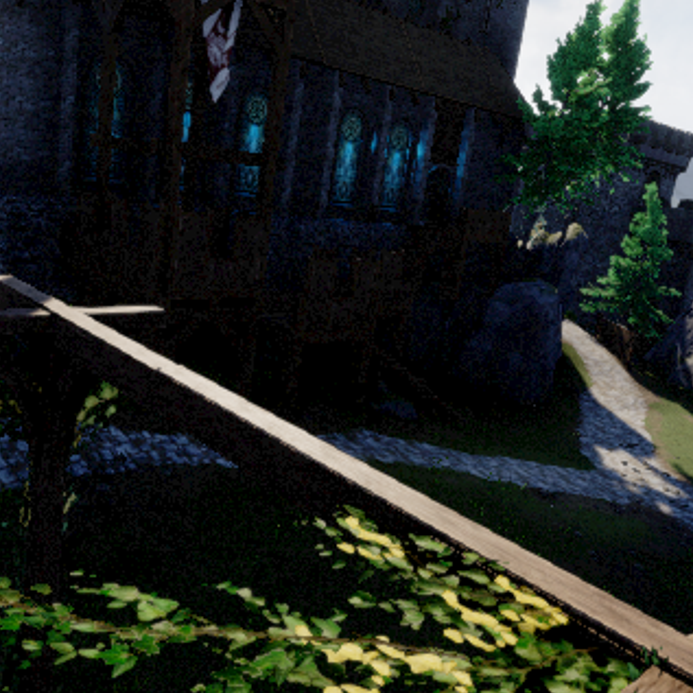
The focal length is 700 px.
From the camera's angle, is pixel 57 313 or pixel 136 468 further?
pixel 136 468

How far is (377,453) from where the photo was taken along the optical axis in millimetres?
20710

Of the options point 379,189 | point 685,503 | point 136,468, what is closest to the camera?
point 136,468

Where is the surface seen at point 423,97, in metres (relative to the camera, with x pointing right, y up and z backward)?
(3.33, 11.29, -31.76)

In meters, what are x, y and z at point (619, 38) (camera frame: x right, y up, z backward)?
(13.99, 16.03, -37.31)

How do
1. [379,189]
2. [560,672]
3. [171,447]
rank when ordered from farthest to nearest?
[379,189]
[171,447]
[560,672]

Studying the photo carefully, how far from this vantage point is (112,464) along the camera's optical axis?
1492cm

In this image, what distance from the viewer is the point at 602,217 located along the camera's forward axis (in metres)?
61.7

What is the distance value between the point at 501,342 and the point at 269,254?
42.2ft

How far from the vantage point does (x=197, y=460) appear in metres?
16.0

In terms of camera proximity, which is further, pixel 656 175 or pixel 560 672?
pixel 656 175

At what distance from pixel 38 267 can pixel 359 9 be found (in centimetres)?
1802

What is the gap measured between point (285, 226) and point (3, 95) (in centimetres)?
1136

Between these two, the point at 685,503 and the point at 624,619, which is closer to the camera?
the point at 624,619

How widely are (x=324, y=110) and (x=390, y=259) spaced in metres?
6.80

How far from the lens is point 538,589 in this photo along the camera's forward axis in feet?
10.0

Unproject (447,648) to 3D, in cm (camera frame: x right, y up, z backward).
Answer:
(204, -631, -1510)

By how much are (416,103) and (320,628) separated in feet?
101

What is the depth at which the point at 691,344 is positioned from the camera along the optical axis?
45.3 metres

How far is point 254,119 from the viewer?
2589 centimetres

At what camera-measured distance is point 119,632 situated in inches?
78.3

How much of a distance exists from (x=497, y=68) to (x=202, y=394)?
118 ft

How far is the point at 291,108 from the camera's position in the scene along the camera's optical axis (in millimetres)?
26407
